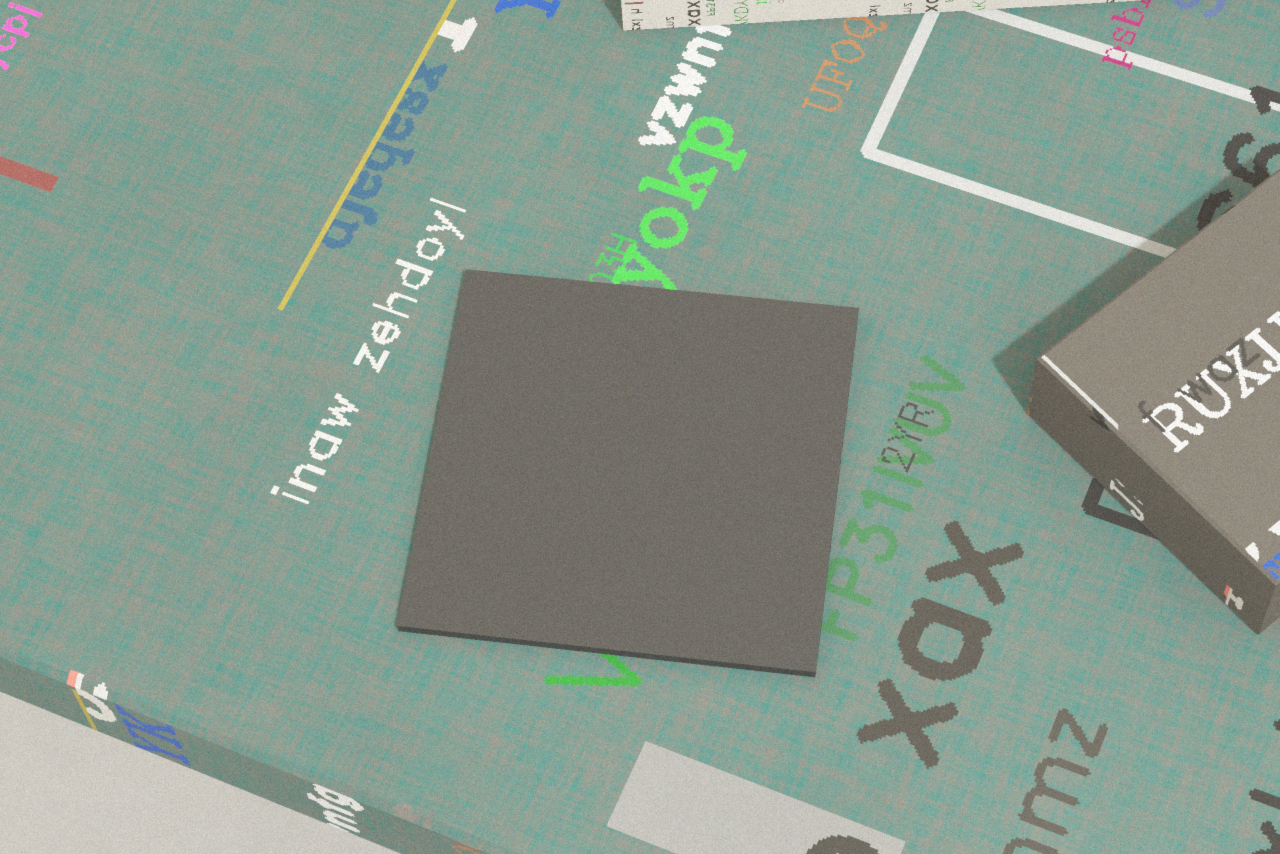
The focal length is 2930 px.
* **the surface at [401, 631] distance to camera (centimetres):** 66.6
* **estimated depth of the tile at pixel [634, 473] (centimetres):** 68.0
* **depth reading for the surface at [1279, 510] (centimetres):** 64.1
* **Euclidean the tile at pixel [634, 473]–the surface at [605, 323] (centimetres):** 4.1
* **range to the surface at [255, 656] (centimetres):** 66.4
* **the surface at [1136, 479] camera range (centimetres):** 65.9
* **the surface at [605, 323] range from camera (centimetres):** 69.9
